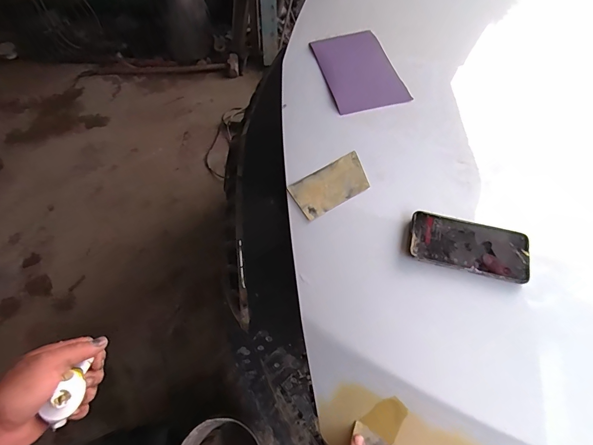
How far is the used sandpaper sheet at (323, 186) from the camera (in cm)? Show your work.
Edges: (297, 204), (363, 168)
Physical size parallel to the image plane ≈ 12.1 cm
Size in the image = sqrt((363 - 297)^2 + (204 - 168)^2) = 75 px
Focal length ≈ 350 px
Depth = focal length * physical size / size in the image = 350 * 12.1 / 75 = 56.5 cm
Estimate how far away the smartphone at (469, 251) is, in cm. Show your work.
Edges: (409, 232), (529, 261)
Physical size parallel to the image plane ≈ 17.5 cm
Size in the image = sqrt((529 - 409)^2 + (261 - 232)^2) = 123 px
Depth = focal length * physical size / size in the image = 350 * 17.5 / 123 = 49.8 cm
